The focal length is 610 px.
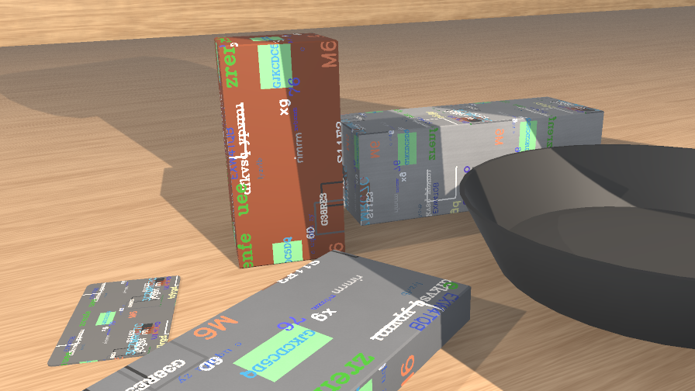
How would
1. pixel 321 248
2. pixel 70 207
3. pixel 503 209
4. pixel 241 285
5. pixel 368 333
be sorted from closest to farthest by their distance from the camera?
pixel 368 333, pixel 241 285, pixel 321 248, pixel 503 209, pixel 70 207

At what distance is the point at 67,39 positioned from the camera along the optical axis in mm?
2494

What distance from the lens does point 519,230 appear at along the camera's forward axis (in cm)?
41.6

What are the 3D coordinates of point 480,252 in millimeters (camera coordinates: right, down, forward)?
(86, 37, 393)

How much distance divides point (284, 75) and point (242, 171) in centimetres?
6.2

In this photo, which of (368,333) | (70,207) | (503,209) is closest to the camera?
(368,333)

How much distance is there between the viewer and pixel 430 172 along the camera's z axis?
1.466 ft

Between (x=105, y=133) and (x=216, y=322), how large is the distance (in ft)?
1.897

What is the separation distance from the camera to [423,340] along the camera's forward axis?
272 mm

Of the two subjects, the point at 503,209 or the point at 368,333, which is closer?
the point at 368,333

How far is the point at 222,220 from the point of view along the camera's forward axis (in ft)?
1.521

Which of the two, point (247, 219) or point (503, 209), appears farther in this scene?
point (503, 209)

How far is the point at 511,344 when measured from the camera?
291 millimetres

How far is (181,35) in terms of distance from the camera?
8.850 ft

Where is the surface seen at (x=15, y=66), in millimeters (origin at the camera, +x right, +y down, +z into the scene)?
(-891, -346, 1639)

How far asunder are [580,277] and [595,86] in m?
0.828

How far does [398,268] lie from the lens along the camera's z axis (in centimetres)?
32.7

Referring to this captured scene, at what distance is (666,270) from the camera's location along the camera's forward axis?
35.2 centimetres

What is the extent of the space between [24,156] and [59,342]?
17.55 inches

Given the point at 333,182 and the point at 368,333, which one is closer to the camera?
the point at 368,333

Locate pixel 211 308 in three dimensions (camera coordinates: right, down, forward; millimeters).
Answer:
(-74, 62, 334)

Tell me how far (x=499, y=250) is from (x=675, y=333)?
0.300 ft

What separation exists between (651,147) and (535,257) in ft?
0.724
